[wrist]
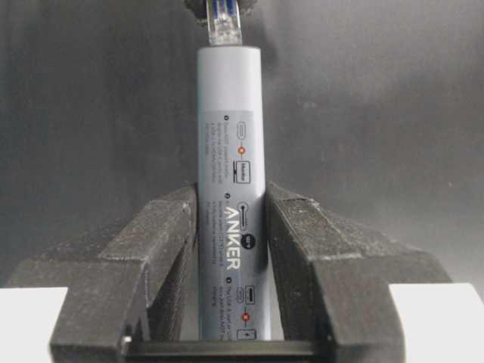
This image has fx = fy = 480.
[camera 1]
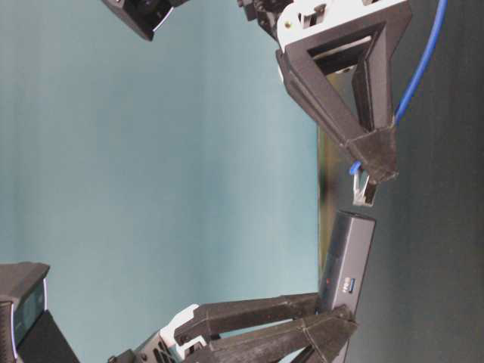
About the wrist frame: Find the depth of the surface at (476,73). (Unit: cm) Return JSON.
{"estimate_cm": 33.9}

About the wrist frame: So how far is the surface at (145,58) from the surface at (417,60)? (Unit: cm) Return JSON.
{"estimate_cm": 19.5}

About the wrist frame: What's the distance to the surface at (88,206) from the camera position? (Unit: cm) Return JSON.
{"estimate_cm": 33.2}

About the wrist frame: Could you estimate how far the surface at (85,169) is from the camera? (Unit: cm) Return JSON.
{"estimate_cm": 33.6}

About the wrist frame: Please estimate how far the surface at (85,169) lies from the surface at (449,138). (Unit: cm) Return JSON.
{"estimate_cm": 25.4}

